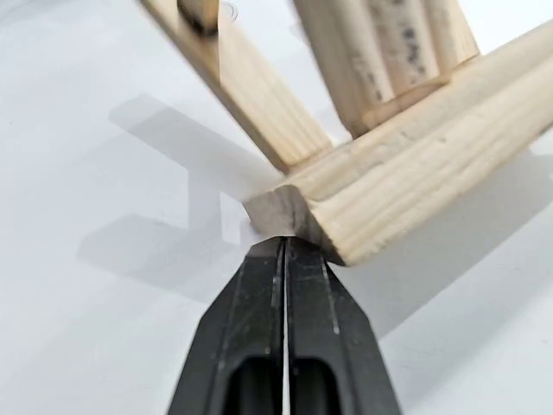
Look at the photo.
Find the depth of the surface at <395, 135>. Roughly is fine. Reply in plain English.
The surface at <395, 135> lies at roughly 81 millimetres from the camera.
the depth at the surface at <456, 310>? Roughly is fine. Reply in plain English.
The photo places the surface at <456, 310> at a depth of 159 millimetres.
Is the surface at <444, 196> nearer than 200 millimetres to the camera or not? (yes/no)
yes
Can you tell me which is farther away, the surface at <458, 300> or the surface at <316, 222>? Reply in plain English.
Depth comparison of the surface at <458, 300> and the surface at <316, 222>: the farther is the surface at <458, 300>.
